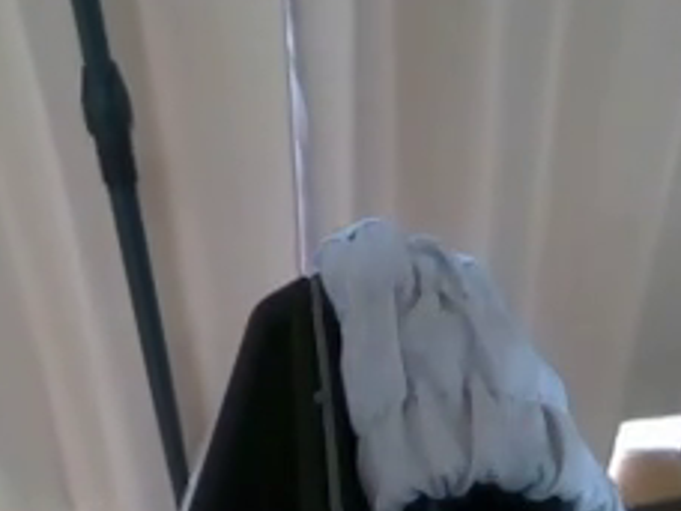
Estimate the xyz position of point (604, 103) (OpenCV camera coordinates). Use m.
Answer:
(0.246, -0.143, 0.962)

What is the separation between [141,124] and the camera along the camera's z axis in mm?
894

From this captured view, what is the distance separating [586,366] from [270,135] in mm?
527

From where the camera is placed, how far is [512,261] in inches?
41.86

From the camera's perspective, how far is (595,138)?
3.248ft

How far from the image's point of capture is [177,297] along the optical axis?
1037 millimetres

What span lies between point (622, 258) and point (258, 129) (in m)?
0.436

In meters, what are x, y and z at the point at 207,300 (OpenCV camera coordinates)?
(-0.146, 0.047, 1.039)

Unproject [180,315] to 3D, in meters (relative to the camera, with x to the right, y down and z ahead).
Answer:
(-0.178, 0.065, 1.057)

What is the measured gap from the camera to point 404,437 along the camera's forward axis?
83 millimetres

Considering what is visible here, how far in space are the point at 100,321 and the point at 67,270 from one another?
0.071m

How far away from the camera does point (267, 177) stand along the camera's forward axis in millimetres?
912

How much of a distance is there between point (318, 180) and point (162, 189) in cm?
15.5

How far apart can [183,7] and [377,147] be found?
23.1 cm

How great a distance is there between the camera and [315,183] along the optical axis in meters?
0.920

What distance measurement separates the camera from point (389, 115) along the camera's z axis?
3.082 ft

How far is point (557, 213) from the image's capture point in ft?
3.450
